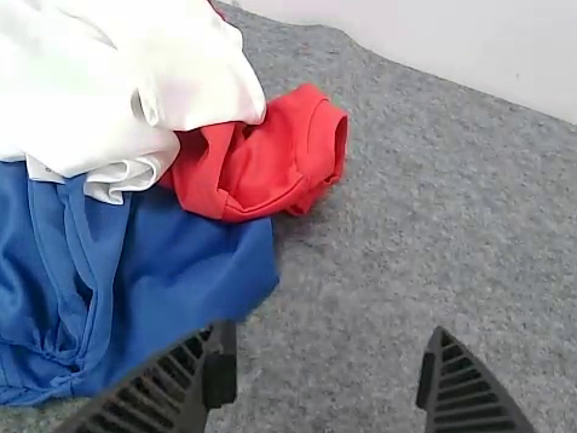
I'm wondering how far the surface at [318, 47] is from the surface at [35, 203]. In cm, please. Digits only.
32.8
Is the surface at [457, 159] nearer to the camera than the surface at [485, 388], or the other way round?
surface at [485, 388]
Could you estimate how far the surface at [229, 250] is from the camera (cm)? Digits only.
30.6
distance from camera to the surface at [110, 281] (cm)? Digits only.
25.9
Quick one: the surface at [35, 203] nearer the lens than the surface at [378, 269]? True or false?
True.
